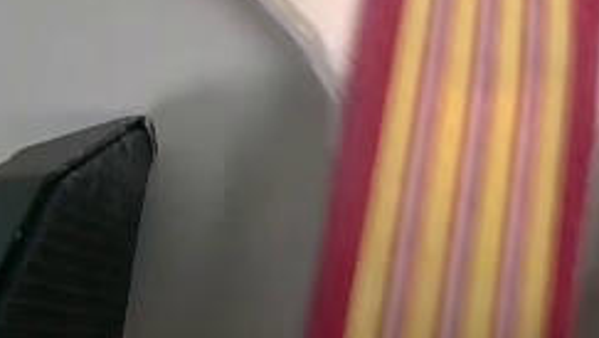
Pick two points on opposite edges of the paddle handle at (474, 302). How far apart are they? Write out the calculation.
True span ≈ 2.4 cm
Edge pixels: (319, 275), (571, 319)
Apparent span = √((571 - 319)² + (319 - 275)²) = 256 px
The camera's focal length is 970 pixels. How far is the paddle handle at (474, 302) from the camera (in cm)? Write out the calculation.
Distance = focal length × true span / apparent span = 970 × 2.4 / 256 = 9.1 cm
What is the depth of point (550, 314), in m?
0.09
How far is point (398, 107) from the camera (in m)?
0.10
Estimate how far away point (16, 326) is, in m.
0.07
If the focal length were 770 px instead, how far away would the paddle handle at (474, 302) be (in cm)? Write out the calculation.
Distance = focal length × true span / apparent span = 770 × 2.4 / 256 = 7.2 cm
